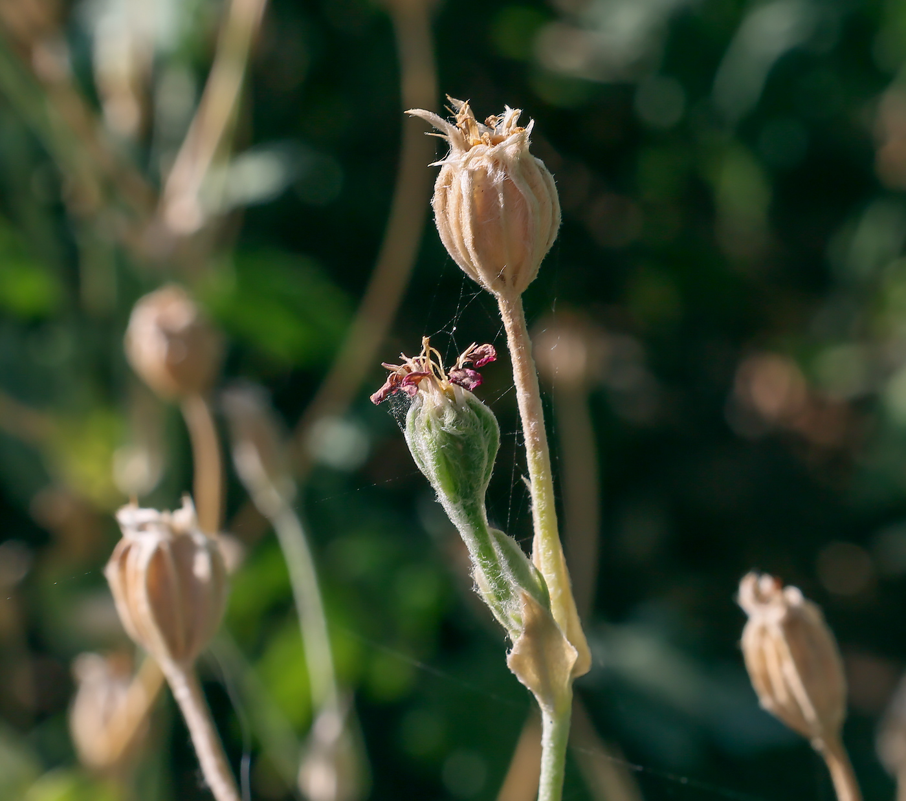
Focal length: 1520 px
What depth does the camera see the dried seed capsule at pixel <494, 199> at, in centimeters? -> 14.6 centimeters.
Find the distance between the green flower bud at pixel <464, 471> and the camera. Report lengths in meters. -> It's about 0.145 meters away.
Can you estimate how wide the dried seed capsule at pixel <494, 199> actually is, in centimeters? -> About 1.2 centimeters across.
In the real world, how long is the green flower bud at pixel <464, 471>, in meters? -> Around 0.029 meters long.
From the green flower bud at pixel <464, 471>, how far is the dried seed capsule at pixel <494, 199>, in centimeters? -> Roughly 2.6 centimeters in a straight line.
